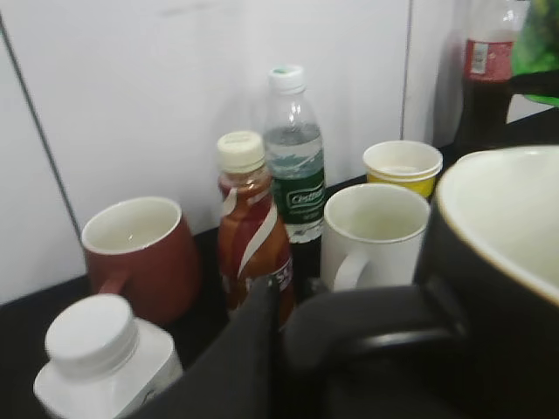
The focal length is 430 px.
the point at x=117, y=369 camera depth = 0.202 m
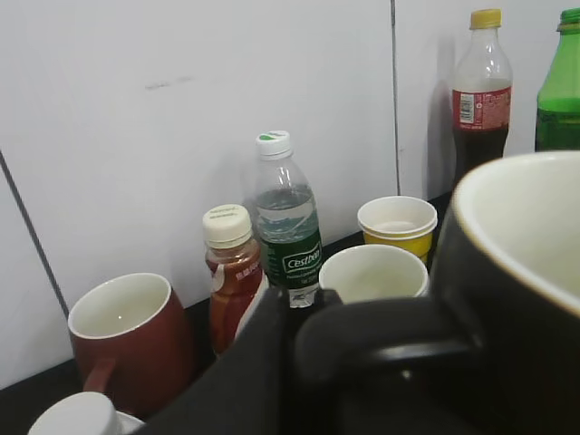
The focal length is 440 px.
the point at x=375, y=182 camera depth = 0.541 m
